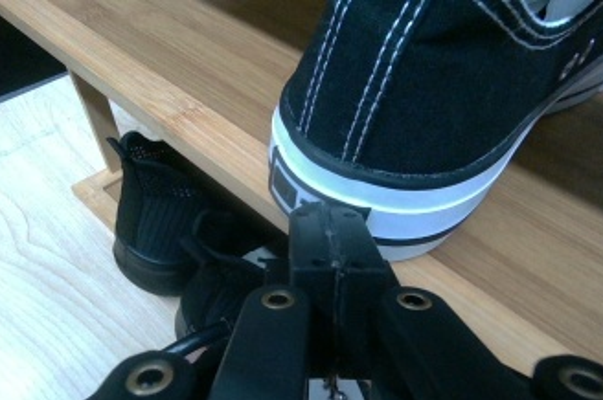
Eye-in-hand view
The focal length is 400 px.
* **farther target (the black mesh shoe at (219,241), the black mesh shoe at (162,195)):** the black mesh shoe at (162,195)
